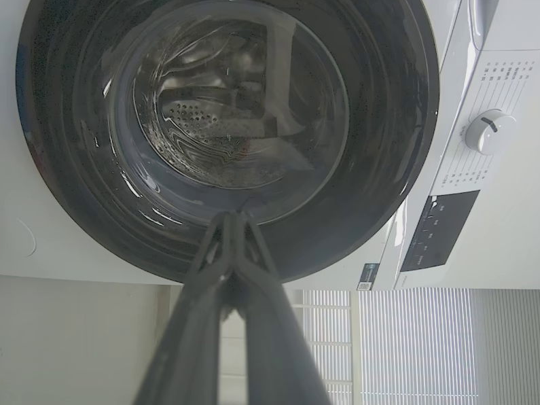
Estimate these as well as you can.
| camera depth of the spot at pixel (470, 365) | 77.5 inches |
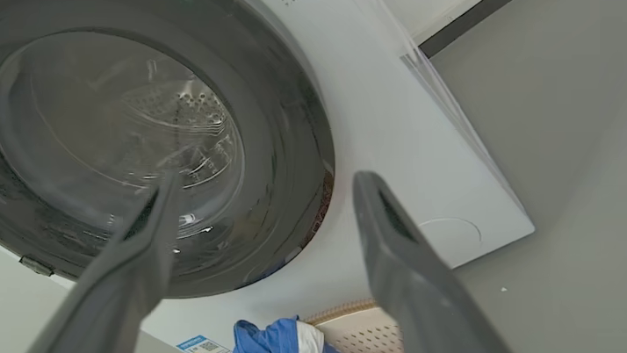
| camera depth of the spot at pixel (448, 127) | 19.6 inches |
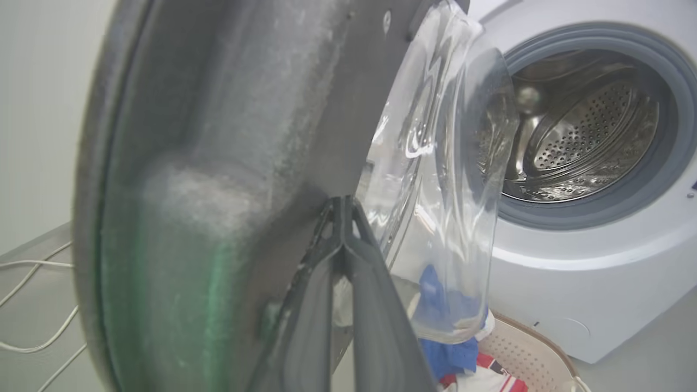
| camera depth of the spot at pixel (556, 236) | 19.6 inches |
